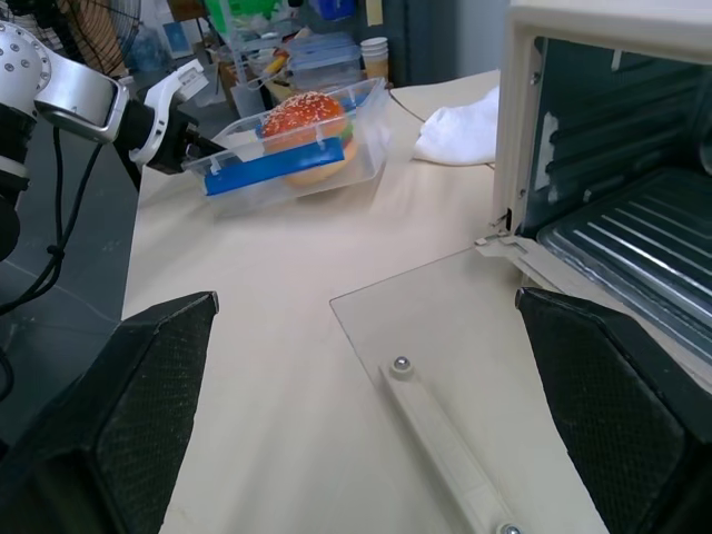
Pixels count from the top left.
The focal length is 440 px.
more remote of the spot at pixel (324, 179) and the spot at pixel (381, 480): the spot at pixel (324, 179)
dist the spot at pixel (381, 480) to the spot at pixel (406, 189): 30.3 cm
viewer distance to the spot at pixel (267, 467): 23.9 cm
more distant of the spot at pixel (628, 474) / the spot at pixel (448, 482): the spot at pixel (448, 482)
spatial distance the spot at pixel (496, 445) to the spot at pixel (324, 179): 28.3 cm
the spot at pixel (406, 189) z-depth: 45.6 cm
